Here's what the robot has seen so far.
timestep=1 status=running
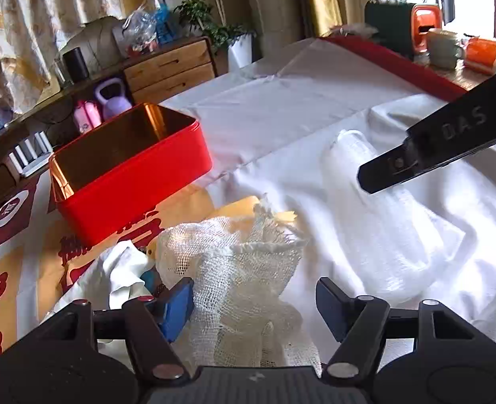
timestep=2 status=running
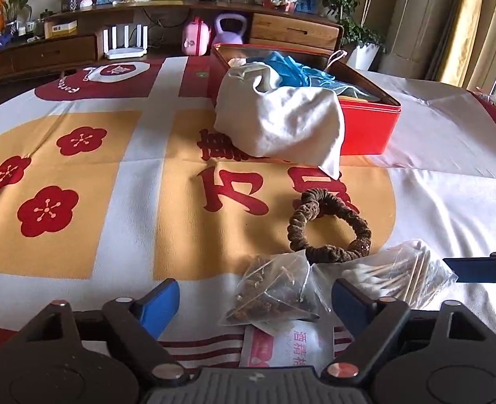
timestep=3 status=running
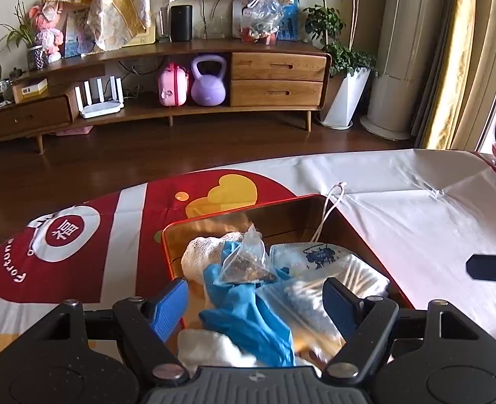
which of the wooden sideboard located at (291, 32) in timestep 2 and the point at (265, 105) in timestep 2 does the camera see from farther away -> The wooden sideboard located at (291, 32) in timestep 2 is further away.
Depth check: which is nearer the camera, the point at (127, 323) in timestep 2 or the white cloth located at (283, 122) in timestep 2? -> The point at (127, 323) in timestep 2 is nearer the lens.
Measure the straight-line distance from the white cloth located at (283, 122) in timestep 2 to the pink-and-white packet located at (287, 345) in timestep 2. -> About 17.4 centimeters.
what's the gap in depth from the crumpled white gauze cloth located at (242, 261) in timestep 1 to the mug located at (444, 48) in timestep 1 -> Approximately 33.5 centimeters.
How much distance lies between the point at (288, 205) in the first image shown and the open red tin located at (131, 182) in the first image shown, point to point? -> Roughly 15.7 centimeters.
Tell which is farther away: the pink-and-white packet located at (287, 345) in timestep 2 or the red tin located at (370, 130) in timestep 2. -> The red tin, by depth.
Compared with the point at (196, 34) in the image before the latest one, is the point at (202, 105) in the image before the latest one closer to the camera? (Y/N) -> Y
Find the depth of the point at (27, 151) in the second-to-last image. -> About 23.7 centimeters from the camera.
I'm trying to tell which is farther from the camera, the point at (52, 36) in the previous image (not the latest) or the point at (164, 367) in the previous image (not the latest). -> It would be the point at (52, 36) in the previous image (not the latest).
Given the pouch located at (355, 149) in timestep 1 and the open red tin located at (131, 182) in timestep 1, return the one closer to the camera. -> Should be the pouch.
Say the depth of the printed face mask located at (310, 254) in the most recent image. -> I'd estimate 28.2 centimeters.
